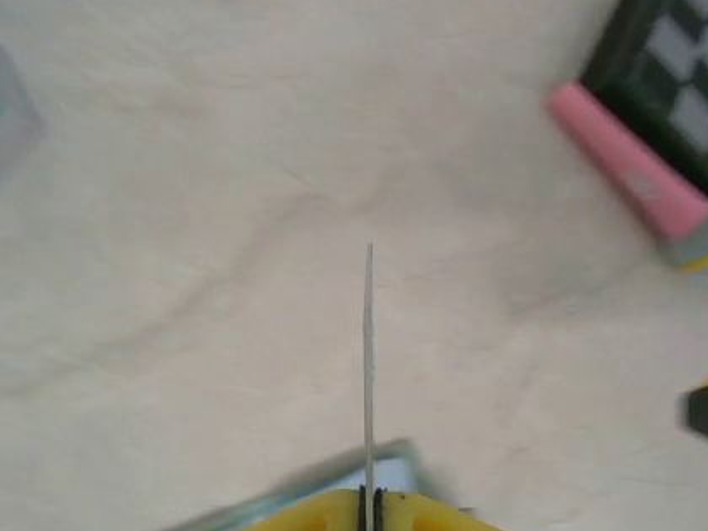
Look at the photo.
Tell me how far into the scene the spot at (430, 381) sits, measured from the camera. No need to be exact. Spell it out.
Thirty-six centimetres.
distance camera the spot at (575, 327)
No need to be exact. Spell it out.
Forty-two centimetres.
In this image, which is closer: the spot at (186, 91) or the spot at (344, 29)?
The spot at (186, 91).
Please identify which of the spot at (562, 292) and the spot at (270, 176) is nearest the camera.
The spot at (270, 176).
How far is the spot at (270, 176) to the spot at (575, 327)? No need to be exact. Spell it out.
Twenty-two centimetres.
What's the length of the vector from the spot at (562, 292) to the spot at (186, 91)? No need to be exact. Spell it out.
Twenty-six centimetres.
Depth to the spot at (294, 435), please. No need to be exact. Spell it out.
Thirty-two centimetres.
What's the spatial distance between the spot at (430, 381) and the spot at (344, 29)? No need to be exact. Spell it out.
Twenty-one centimetres.
